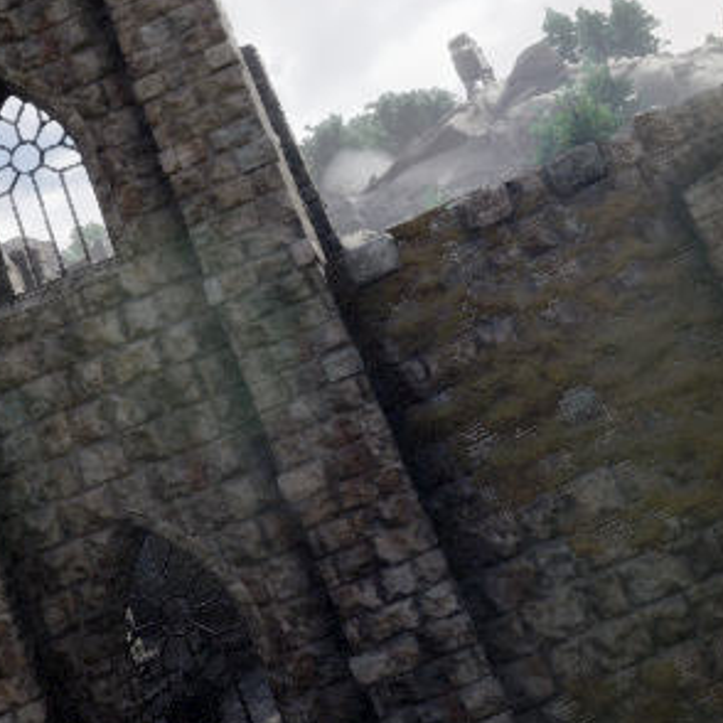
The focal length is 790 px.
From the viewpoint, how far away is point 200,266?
9.13 m

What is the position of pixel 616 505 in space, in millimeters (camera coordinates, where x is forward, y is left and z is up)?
(9308, -2732, -1457)

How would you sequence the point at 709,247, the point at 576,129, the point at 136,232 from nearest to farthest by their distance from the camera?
the point at 709,247, the point at 136,232, the point at 576,129

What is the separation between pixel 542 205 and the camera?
30.2ft

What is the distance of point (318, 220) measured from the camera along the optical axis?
46.1ft

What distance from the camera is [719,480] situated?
923cm

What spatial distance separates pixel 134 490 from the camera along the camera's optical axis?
9476mm

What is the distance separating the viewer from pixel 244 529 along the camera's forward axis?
31.0ft

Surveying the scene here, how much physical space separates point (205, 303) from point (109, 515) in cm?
267

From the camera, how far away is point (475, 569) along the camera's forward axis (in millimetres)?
9388

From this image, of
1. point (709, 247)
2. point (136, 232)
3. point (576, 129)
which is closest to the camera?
point (709, 247)

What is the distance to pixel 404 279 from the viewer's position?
9.30m

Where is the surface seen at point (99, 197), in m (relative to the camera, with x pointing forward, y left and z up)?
(9.67, 3.37, 2.10)

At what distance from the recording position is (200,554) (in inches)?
375

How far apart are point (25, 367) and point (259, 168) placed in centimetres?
375

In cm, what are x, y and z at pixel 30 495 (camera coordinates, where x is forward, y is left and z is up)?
(952, 393, -152)

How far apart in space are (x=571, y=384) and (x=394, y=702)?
382 centimetres

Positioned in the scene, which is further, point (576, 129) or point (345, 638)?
point (576, 129)

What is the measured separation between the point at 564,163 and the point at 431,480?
3.94m

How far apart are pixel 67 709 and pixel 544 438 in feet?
20.2

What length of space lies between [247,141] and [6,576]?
5715mm

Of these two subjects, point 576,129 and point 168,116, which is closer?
point 168,116
